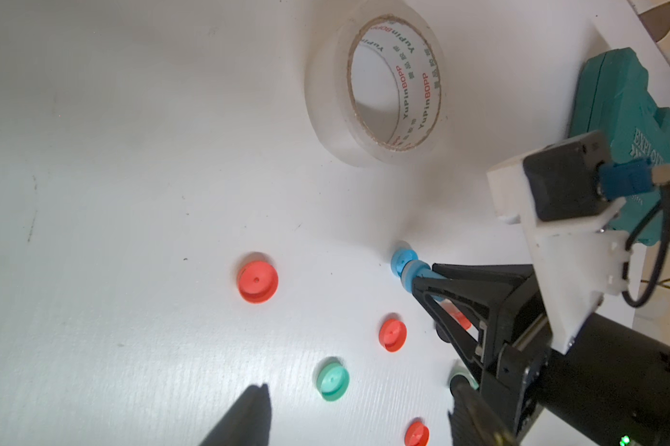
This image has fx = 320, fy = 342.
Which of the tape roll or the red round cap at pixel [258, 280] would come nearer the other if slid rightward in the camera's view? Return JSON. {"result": "the red round cap"}
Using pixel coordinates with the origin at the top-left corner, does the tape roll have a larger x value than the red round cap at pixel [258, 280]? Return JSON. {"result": "yes"}
